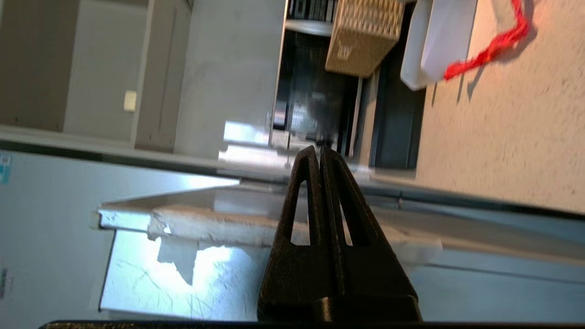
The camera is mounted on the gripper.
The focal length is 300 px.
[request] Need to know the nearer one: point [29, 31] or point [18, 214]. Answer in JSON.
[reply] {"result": "point [18, 214]"}
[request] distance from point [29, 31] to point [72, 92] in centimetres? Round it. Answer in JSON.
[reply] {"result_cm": 26}
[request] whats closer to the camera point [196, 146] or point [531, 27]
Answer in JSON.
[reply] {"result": "point [531, 27]"}
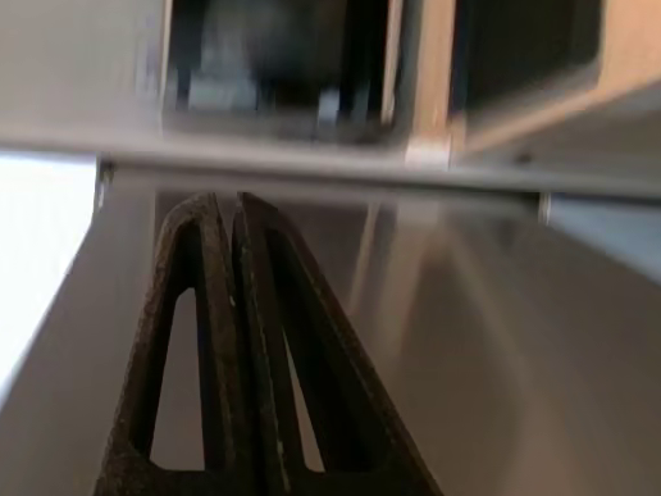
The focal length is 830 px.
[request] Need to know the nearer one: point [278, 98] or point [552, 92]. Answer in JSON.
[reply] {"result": "point [552, 92]"}
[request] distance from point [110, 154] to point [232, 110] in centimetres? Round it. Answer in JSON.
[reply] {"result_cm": 24}
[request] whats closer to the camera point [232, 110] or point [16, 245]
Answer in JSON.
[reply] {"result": "point [16, 245]"}
